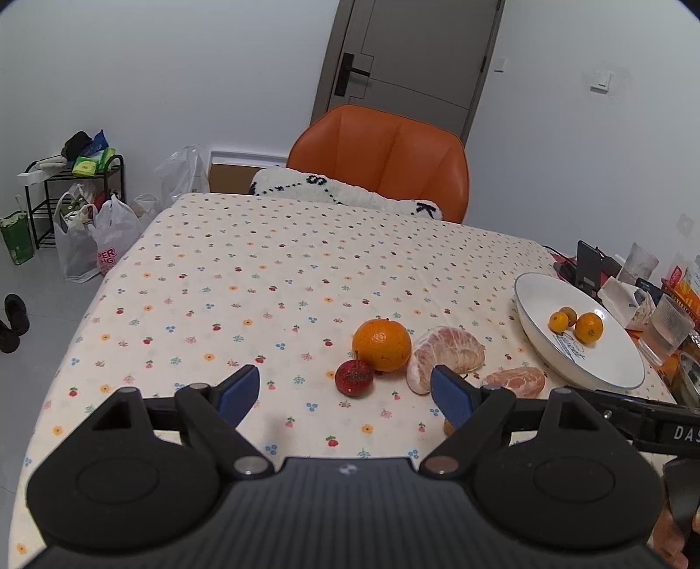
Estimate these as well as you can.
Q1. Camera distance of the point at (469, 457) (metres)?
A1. ~0.062 metres.

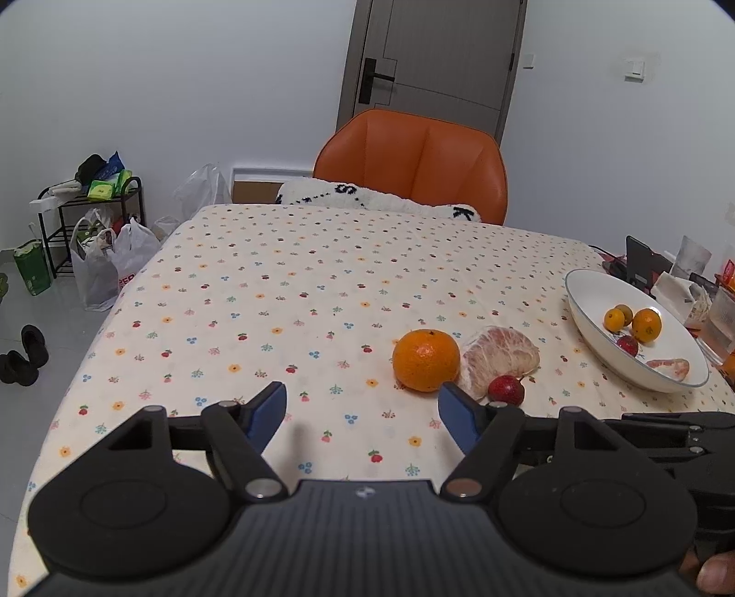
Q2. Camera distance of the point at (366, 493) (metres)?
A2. ~0.058 metres.

